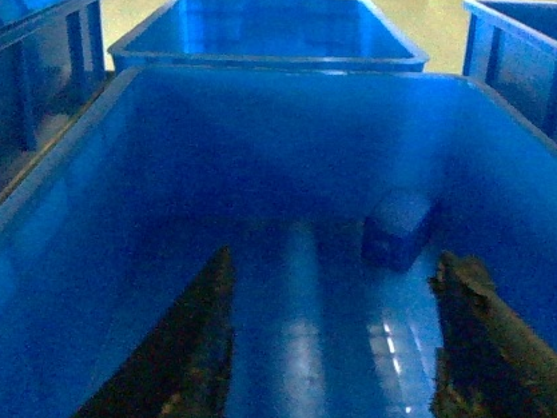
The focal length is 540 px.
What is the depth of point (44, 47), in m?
0.681
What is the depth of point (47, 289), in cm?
27.4
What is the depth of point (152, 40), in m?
0.675
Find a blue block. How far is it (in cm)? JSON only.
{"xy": [397, 223], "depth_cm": 46.5}
